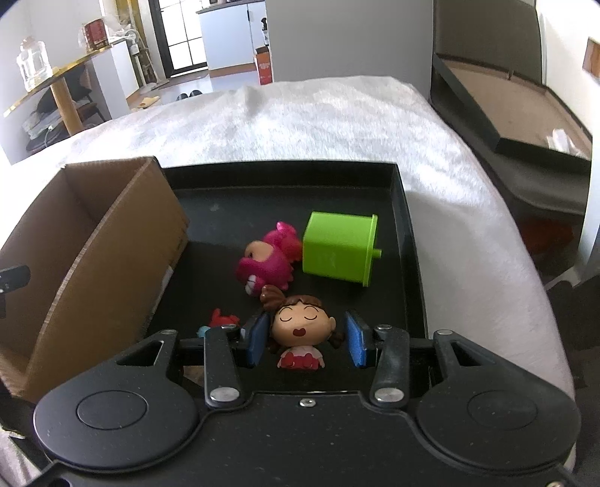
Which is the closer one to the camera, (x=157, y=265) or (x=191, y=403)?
(x=191, y=403)

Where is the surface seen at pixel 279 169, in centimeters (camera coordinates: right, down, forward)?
(-2.9, -8.0, 28.3)

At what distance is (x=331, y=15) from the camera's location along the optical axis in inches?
41.65

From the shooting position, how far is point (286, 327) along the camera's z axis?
118 mm

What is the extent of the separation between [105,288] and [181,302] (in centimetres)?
7.9

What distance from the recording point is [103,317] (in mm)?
139

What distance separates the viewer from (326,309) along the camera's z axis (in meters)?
0.20

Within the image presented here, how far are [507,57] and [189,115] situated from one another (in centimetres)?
84.0

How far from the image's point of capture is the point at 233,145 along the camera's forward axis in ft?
1.29

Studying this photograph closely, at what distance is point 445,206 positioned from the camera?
0.27 m

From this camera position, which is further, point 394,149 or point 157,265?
point 394,149

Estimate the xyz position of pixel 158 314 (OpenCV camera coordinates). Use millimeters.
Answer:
(-125, 57, 207)

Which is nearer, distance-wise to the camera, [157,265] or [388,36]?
[157,265]

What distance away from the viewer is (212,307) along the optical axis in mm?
210

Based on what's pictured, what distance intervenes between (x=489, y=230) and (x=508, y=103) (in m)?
0.45

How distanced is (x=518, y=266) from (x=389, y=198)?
150mm

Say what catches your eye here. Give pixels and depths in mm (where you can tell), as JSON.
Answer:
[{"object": "small plastic girl figurine", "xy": [302, 332], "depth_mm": 118}, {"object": "small red-and-blue toy", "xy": [221, 322]}, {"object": "short peg", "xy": [339, 247], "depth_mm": 187}, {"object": "glossy magenta animal toy", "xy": [268, 264], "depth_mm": 197}, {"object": "shallow black tray", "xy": [403, 211], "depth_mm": 229}, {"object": "open brown cardboard box", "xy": [113, 240], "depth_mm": 151}]

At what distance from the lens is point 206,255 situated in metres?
0.24
